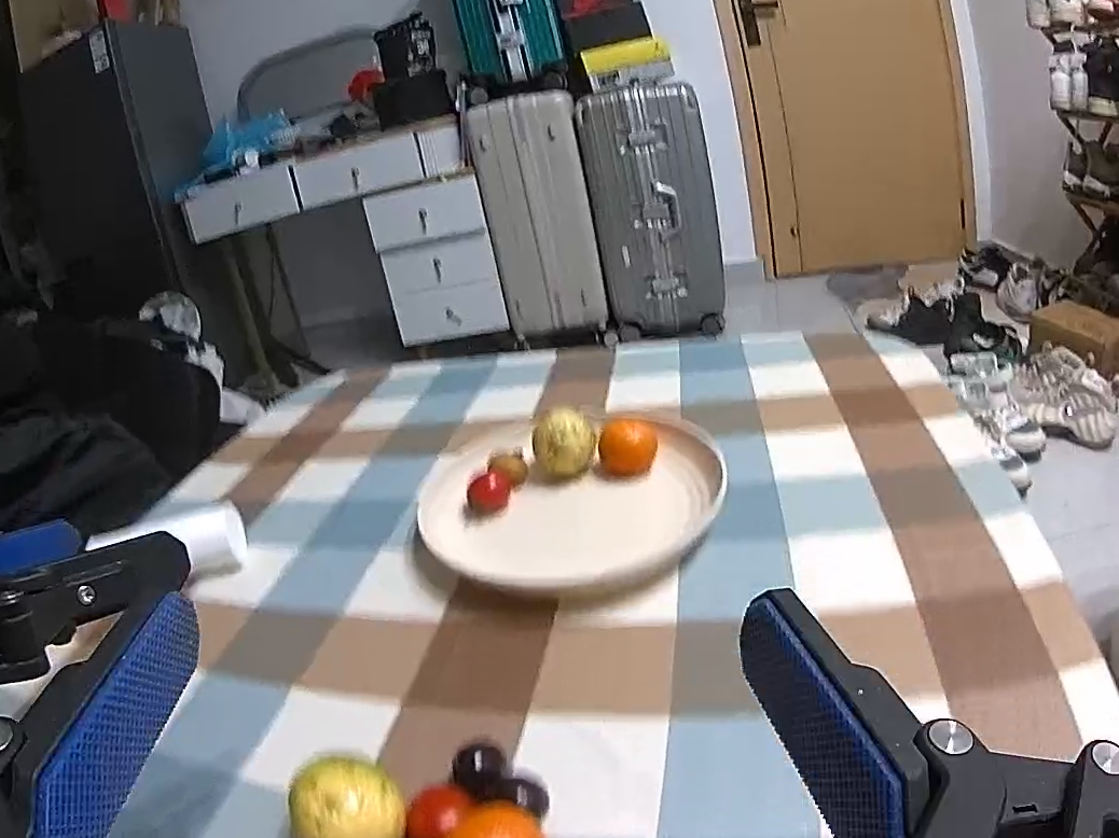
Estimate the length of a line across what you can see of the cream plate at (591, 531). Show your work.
Actual size ≈ 21.3 cm
Edge pixels: (417, 517), (724, 493)
Apparent size = sqrt((724 - 417)^2 + (517 - 493)^2) = 308 px
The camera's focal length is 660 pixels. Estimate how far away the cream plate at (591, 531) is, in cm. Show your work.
Depth = focal length * actual size / apparent size = 660 * 21.3 / 308 = 45.6 cm
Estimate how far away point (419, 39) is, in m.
1.881
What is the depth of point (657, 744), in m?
0.275
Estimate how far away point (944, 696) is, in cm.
23.7
